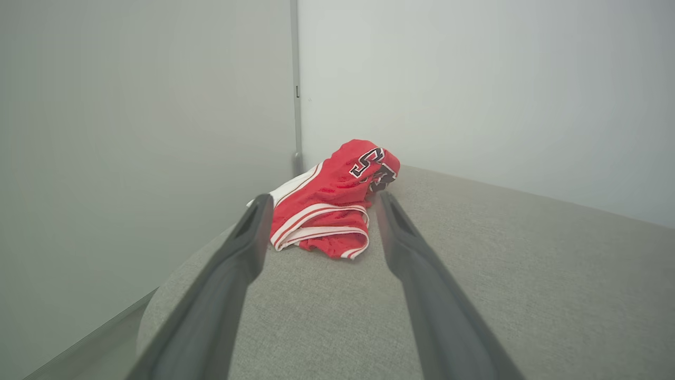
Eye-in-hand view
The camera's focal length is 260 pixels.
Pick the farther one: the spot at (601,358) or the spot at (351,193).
The spot at (351,193)
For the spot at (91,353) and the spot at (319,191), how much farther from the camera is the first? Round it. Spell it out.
Fourteen centimetres
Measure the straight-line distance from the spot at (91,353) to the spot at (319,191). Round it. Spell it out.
Sixty-one centimetres
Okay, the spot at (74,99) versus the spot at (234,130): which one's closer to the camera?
The spot at (74,99)
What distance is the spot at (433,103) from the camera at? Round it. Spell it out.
Sixty-eight centimetres
